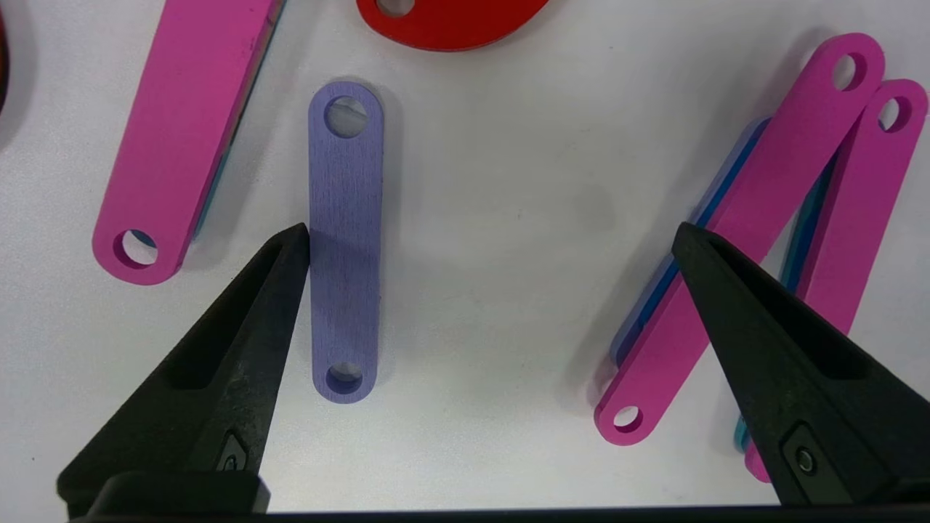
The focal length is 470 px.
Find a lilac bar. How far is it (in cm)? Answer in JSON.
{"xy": [344, 239], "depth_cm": 12.1}
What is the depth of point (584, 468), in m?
0.160
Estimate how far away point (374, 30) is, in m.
0.111
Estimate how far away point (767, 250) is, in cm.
13.3
